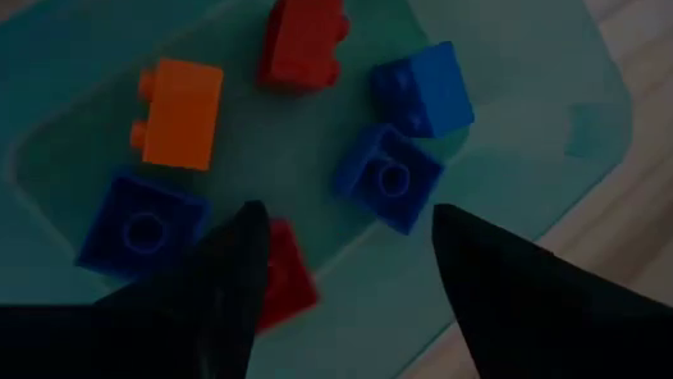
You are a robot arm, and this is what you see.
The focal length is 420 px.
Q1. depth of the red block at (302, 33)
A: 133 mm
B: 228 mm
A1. A

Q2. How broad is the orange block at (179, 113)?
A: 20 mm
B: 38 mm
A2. A

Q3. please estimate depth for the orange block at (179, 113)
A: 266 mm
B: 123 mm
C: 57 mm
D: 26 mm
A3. B

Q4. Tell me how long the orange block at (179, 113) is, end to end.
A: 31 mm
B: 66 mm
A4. A

